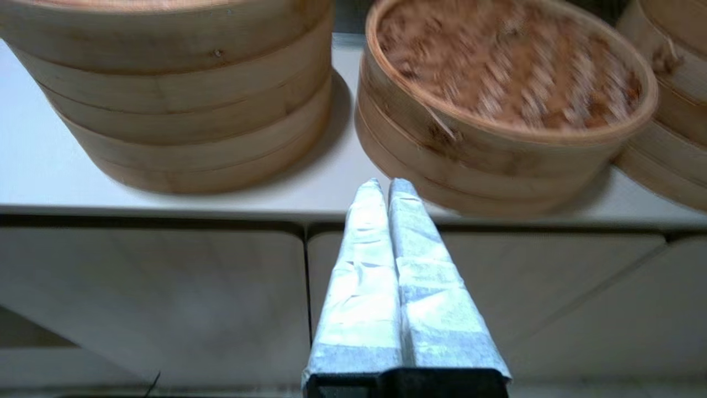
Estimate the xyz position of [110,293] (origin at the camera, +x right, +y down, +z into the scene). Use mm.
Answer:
(-316, 117, 461)

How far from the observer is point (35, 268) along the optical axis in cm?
40.5

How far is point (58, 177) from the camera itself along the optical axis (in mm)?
345

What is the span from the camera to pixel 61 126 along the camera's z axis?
1.245 ft

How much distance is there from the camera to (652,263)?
41.4 centimetres

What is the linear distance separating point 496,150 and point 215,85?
20.8cm

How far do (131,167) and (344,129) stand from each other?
20.6cm

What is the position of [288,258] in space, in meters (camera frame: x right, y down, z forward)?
(-0.072, 0.061, 0.389)

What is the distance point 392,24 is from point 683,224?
13.83 inches

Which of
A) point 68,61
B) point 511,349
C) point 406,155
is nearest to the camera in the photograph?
point 68,61

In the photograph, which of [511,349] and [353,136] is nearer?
[353,136]

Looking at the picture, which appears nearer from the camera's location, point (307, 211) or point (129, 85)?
point (129, 85)

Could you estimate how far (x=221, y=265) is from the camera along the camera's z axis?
0.401 meters

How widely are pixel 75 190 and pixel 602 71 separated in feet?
1.660

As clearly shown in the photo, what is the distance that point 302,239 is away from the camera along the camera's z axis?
1.185 feet

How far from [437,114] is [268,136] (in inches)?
5.59

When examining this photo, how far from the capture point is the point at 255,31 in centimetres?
23.4

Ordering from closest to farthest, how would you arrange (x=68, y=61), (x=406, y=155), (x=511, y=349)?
1. (x=68, y=61)
2. (x=406, y=155)
3. (x=511, y=349)

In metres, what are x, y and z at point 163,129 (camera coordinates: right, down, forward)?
(-0.144, -0.055, 0.269)

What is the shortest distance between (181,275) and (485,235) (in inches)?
13.47

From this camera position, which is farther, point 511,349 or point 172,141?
point 511,349

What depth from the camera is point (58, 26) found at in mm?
206

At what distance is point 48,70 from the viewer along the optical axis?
0.240 meters
